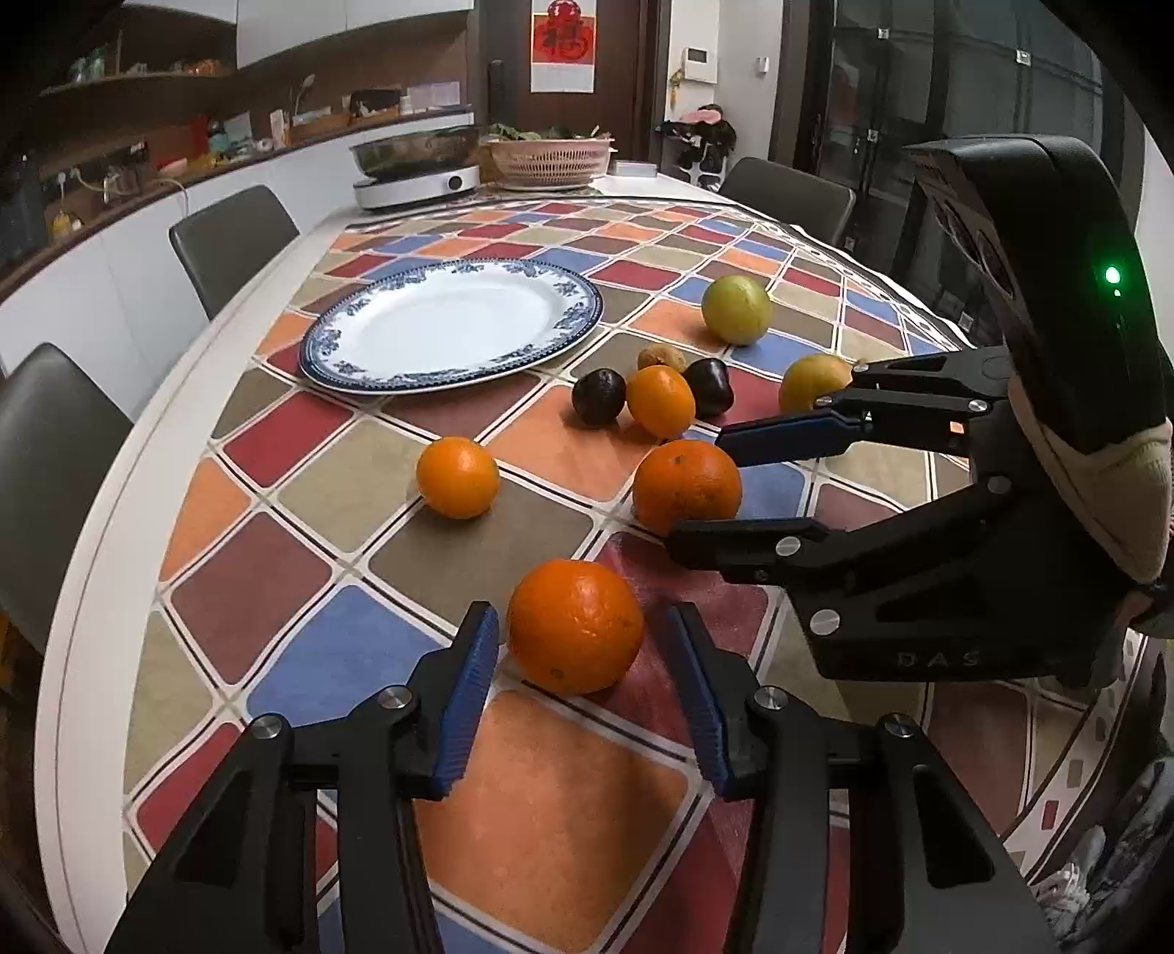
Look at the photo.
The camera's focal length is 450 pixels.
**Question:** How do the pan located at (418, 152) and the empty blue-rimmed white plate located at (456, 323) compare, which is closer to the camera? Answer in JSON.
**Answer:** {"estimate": "empty blue-rimmed white plate"}

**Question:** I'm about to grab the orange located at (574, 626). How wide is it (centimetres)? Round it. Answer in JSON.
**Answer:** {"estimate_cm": 4}

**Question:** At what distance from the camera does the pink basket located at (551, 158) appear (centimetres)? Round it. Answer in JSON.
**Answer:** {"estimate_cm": 63}

